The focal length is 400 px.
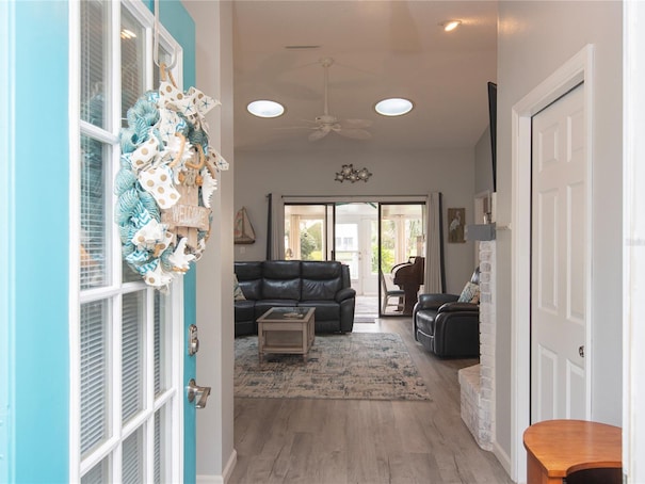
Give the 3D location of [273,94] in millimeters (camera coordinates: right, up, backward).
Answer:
(-662, 1996, -5390)

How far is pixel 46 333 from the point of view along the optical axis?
1.96ft

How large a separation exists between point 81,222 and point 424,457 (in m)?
2.51

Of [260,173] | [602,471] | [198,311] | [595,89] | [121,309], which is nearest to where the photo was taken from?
[121,309]

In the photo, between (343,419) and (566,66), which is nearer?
(566,66)

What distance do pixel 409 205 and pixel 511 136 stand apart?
16.5 ft

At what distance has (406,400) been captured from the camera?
3.44 m

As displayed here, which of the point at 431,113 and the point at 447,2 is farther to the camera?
the point at 431,113

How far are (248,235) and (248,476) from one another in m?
5.35

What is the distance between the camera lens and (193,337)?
3.94 feet

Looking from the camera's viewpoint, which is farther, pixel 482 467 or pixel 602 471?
pixel 482 467

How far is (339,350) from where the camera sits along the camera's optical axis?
16.6 feet

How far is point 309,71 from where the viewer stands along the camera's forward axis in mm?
4813

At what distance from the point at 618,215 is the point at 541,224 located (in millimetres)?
772

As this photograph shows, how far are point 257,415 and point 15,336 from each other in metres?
2.91

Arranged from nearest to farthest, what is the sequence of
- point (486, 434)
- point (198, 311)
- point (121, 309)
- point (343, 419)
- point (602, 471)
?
point (121, 309)
point (602, 471)
point (198, 311)
point (486, 434)
point (343, 419)

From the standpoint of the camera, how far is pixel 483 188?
259 inches

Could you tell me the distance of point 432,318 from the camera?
4.70 m

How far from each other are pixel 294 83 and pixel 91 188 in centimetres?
474

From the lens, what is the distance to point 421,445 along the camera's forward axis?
268 cm

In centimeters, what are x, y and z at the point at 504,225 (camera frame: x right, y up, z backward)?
(111, 10, -241)

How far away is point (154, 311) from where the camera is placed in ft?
3.30

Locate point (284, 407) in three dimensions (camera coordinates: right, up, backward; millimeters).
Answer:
(-318, -1377, -3310)
